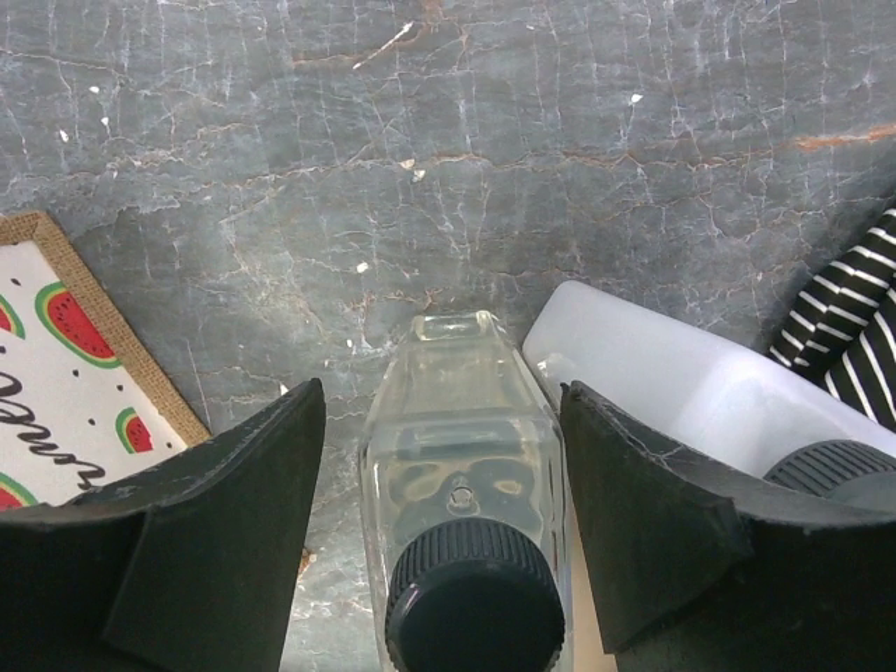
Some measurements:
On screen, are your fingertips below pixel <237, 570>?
no
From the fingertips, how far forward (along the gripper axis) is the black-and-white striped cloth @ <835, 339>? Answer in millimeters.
~77 millimeters
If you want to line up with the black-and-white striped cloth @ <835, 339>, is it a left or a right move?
right
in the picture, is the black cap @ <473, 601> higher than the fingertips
no
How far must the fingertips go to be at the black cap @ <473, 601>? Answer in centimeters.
~6.4 centimeters
